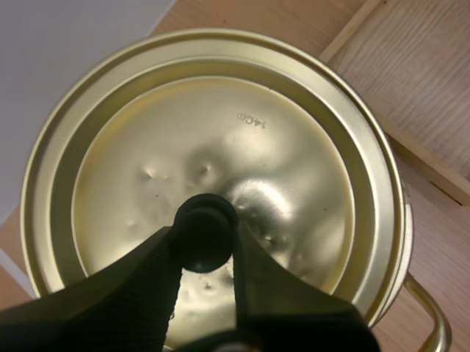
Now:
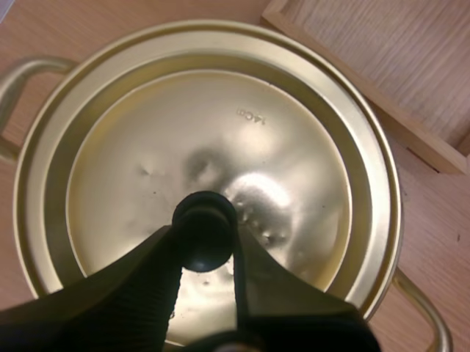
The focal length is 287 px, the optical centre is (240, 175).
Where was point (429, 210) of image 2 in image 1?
[452, 239]
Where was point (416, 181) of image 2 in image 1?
[439, 211]
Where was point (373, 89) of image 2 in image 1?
[396, 129]
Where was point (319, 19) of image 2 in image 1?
[353, 74]
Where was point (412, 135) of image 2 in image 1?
[431, 169]
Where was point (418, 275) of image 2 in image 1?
[443, 299]
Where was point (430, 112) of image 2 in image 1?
[450, 151]
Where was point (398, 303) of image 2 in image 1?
[422, 325]
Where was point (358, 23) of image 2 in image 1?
[385, 78]
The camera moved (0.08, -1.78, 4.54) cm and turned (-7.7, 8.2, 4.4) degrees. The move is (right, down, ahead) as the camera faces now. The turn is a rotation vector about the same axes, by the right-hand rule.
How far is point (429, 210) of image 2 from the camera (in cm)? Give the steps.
Same point in image 1: (452, 239)
Lens distortion: small
Without the rotation = (452, 239) rotated by (7.7, -8.2, -4.4) degrees = (394, 182)
Parallax in x = 394 - 429 = -35 px
Pixels from centre = 394 - 240 = 154 px
Depth = (focal length · move right - pixels from centre · move ahead) / parallax = (287 · 0.08 - 154 · 4.54) / (-35) = (22.96 - 699.16) / (-35) = -676.2 / (-35) = 19.3 cm
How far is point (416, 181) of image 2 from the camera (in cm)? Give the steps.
Same point in image 1: (439, 211)
Lens distortion: small
Without the rotation = (439, 211) rotated by (7.7, -8.2, -4.4) degrees = (383, 158)
Parallax in x = 383 - 416 = -33 px
Pixels from centre = 383 - 240 = 143 px
Depth = (focal length · move right - pixels from centre · move ahead) / parallax = (287 · 0.08 - 143 · 4.54) / (-33) = (22.96 - 649.22) / (-33) = -626.26 / (-33) = 19.0 cm
